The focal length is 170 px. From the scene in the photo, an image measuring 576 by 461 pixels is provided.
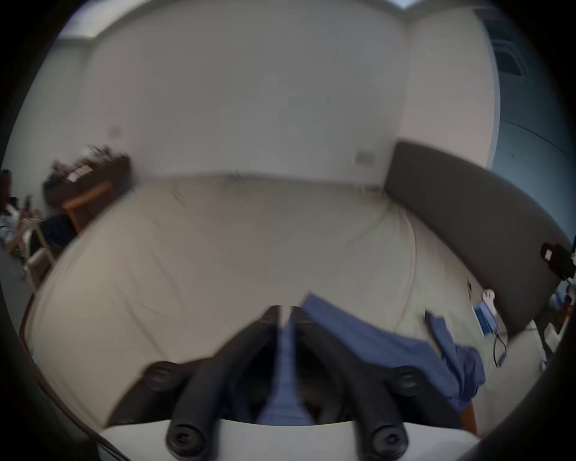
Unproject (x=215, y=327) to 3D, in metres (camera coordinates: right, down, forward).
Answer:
(-0.144, 0.191, 0.283)

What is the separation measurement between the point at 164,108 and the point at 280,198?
1109 millimetres

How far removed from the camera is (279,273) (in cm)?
42.3

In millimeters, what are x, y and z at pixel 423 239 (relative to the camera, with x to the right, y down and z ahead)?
(646, 39, 649)

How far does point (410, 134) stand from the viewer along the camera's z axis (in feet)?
3.089

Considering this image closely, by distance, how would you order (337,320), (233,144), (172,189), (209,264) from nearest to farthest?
1. (337,320)
2. (209,264)
3. (172,189)
4. (233,144)

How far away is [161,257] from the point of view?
0.399 meters

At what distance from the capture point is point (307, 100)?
92.6 centimetres

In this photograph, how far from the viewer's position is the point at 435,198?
75.5 cm

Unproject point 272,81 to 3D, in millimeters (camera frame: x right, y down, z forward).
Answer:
(-102, -973, 826)

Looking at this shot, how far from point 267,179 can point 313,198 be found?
310 mm

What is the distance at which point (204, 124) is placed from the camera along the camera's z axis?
934 millimetres

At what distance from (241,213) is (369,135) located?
1.149 m

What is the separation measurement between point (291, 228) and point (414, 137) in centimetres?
120.0

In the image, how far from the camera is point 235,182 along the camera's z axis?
0.884 metres

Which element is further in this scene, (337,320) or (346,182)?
(346,182)

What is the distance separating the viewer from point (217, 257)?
43.8cm

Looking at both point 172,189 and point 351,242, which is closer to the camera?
point 351,242

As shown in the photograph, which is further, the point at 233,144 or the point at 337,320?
the point at 233,144

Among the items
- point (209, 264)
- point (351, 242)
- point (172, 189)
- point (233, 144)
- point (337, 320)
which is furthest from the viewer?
point (233, 144)

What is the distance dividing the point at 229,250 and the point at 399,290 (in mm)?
506

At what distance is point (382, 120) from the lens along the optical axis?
1018 millimetres

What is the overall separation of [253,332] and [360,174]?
146.7 cm
